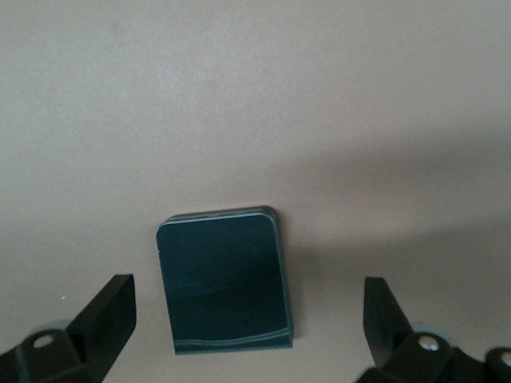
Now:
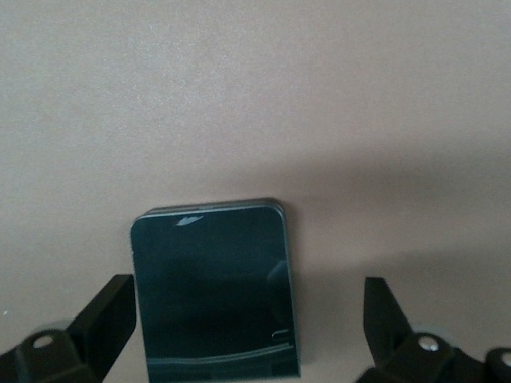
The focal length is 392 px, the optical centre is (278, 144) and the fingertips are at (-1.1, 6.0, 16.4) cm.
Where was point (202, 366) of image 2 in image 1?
[215, 344]
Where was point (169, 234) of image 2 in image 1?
[186, 237]
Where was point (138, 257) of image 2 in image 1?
[163, 255]
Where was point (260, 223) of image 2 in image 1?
[256, 228]
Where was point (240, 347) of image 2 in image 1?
[245, 332]
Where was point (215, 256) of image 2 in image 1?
[223, 255]
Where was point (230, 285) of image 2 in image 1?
[235, 279]
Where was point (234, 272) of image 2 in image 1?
[237, 268]
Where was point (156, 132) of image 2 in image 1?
[175, 154]
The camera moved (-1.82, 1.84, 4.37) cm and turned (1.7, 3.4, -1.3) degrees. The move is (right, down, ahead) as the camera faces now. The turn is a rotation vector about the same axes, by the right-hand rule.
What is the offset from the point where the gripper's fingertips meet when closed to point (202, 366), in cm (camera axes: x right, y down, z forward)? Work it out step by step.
Match in image 1: (215, 344)
Lens distortion: small
With the camera's turn undone = (215, 344) rotated by (-1.7, -3.4, 1.3) degrees = (185, 360)
Disparity in x = 185 − 202 = -17 px
Pixels from centre = 185 − 278 = -93 px
Depth = (focal length × move right − pixels from centre × move ahead) ÷ disparity = (392 × (-1.82) − (-93) × 4.37) ÷ (-17) = (-713.44 − (-406.41)) ÷ (-17) = -307.03 ÷ (-17) = 18.1 cm
Right of the camera ≈ -3.6 cm
Down from the camera ≈ 10.4 cm
Offset = (right, down, depth) − fingertips = (-3.6, 10.4, 18.1) − (-1.1, 6.0, 16.4) = (-2.5, 4.4, 1.7) cm
Would the fingertips close on that exact spot? no
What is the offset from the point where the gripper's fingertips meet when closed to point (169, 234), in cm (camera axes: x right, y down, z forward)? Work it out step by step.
Match in image 1: (186, 237)
Lens distortion: small
With the camera's turn undone = (186, 237) rotated by (-1.7, -3.4, 1.3) degrees = (158, 249)
Disparity in y = 249 − 234 = 15 px
Pixels from centre = 249 − 144 = 105 px
Depth = (focal length × move down − pixels from centre × move ahead) ÷ disparity = (392 × 1.84 − 105 × 4.37) ÷ 15 = (721.28 − 458.85) ÷ 15 = 262.43 ÷ 15 = 17.5 cm
Right of the camera = (x − centre x) × depth ÷ focal length = (169 − 278) × 17.5 ÷ 392 = -4.9 cm
Down from the camera = (y − centre y) × depth ÷ focal length = (234 − 144) × 17.5 ÷ 392 = 4.0 cm
Offset = (right, down, depth) − fingertips = (-4.9, 4.0, 17.5) − (-1.1, 6.0, 16.4) = (-3.8, -2.0, 1.1) cm
Would the fingertips close on that exact spot? no
